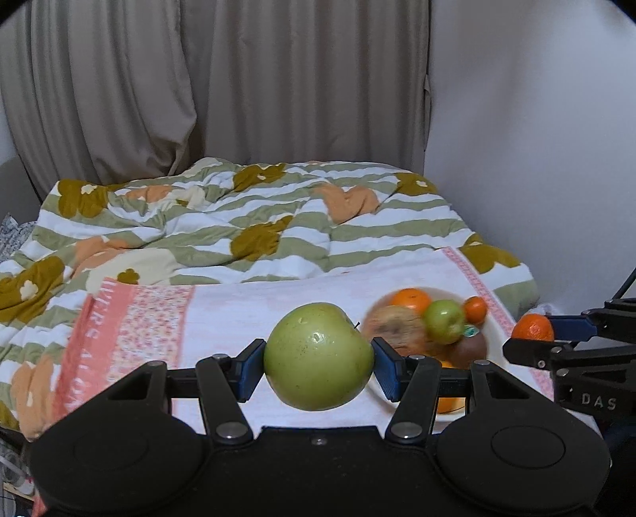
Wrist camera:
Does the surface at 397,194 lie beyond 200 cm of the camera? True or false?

False.

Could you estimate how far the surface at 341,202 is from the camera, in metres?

0.967 m.

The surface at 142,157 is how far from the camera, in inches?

44.6 in.

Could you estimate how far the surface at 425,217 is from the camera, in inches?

37.5 in.

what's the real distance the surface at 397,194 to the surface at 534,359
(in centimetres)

101.5 cm.

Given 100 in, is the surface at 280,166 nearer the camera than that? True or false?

True.

